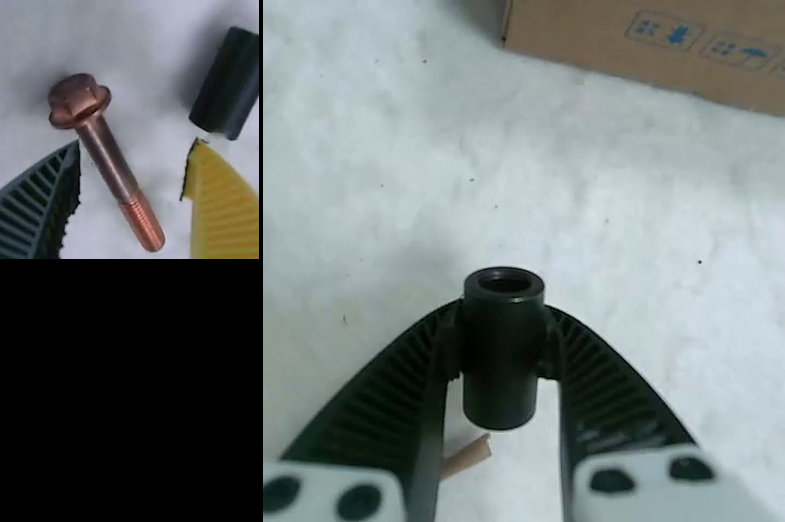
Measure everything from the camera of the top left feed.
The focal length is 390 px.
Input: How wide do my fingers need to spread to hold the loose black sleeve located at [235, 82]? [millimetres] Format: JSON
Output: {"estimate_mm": 19}
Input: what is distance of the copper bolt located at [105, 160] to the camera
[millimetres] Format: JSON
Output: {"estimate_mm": 134}
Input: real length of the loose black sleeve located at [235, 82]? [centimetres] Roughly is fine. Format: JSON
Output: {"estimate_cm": 4}
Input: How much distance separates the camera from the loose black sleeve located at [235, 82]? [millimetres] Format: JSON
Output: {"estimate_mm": 133}
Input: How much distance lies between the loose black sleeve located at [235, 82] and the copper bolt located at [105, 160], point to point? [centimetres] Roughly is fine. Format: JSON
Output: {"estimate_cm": 5}
